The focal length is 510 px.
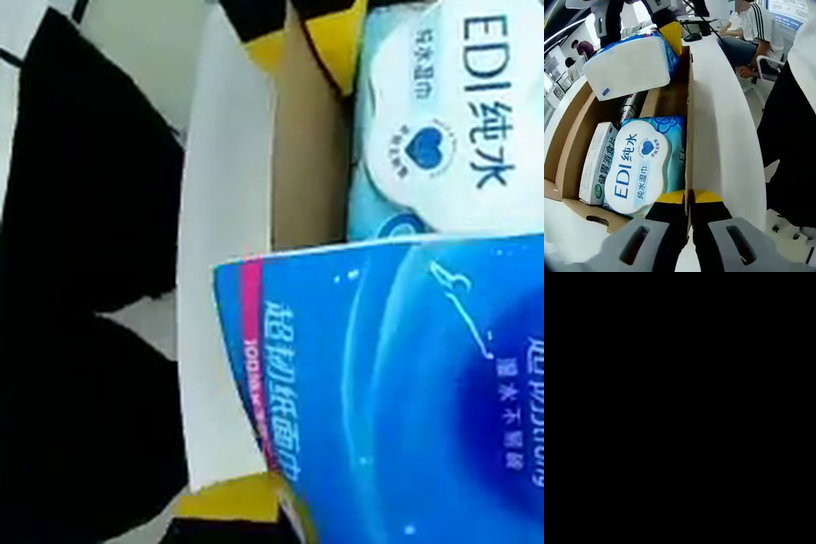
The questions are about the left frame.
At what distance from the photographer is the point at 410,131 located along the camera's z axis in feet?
0.58

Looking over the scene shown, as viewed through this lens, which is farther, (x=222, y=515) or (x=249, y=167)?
(x=249, y=167)

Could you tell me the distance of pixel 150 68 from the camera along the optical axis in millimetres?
1428

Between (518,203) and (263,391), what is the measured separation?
117 mm

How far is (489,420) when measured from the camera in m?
0.06

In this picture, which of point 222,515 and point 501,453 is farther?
point 222,515

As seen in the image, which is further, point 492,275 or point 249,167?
point 249,167

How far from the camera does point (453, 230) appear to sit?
0.540 ft

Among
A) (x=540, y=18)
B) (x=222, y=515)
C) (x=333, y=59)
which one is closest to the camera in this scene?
(x=222, y=515)

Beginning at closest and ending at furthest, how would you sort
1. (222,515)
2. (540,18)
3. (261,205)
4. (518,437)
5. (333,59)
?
(518,437) → (222,515) → (540,18) → (333,59) → (261,205)

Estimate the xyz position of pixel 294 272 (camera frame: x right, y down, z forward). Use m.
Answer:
(0.004, 0.000, 0.080)

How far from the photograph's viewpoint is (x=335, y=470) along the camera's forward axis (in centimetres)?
7.8

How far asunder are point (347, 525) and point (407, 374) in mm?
30

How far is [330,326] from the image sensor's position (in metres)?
0.08

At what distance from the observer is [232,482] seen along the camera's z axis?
0.10 meters

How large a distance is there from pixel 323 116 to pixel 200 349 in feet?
0.47

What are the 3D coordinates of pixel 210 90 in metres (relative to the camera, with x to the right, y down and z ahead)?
(-0.044, -0.109, 0.303)

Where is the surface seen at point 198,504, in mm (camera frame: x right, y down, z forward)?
(-19, 46, 97)

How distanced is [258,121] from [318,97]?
88mm

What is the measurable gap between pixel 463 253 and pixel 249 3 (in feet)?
0.53

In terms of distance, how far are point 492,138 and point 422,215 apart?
0.04m

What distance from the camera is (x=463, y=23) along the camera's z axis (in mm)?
175

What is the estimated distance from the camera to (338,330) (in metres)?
0.08
